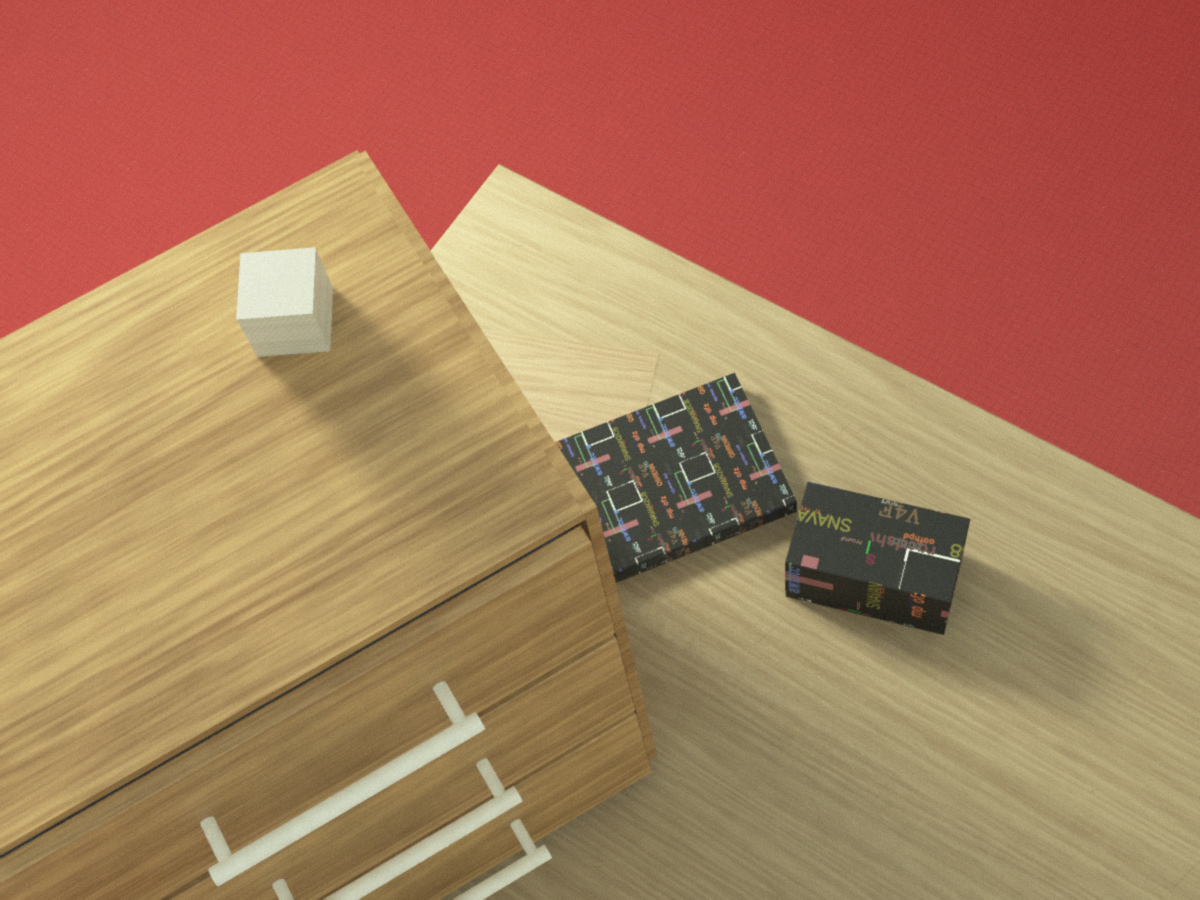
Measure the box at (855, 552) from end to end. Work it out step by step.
Physical size ≈ 12.4 cm
Edges: (792, 538), (957, 576)
Apparent size = √((957 - 792)² + (576 - 538)²) = 169 px
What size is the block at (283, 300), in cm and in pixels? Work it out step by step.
Physical size ≈ 5.8 cm
Edges: (280, 250), (288, 353)
Apparent size = √((288 - 280)² + (353 - 250)²) = 103 px
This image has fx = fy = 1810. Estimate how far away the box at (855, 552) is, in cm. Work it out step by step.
Depth = focal length × physical size / apparent size = 1810 × 12.4 / 169 = 132.8 cm
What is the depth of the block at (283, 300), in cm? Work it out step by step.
Depth = focal length × physical size / apparent size = 1810 × 5.8 / 103 = 101.9 cm
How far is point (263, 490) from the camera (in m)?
0.984
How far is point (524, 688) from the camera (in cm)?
108.9
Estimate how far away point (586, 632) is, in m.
1.063
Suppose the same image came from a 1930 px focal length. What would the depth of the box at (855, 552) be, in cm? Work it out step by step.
Depth = focal length × physical size / apparent size = 1930 × 12.4 / 169 = 141.6 cm
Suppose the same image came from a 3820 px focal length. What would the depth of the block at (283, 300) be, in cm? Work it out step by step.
Depth = focal length × physical size / apparent size = 3820 × 5.8 / 103 = 215.1 cm
